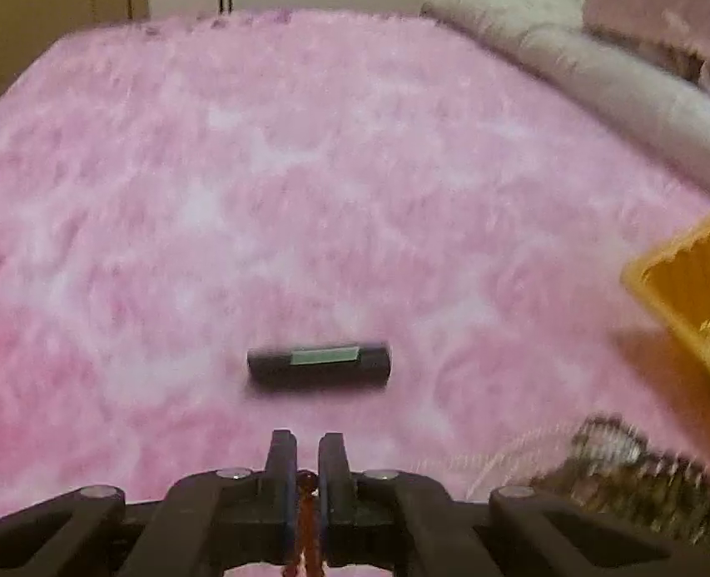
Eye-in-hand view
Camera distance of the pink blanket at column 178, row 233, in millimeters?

It's about 456 millimeters away.

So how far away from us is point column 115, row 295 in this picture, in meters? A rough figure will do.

It's about 0.38 meters away.

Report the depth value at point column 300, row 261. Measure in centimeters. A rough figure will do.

The depth is 44 centimeters.

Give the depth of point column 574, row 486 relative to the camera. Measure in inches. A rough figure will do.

It's 10 inches away.

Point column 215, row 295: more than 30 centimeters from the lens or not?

Yes.

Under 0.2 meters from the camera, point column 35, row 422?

No.

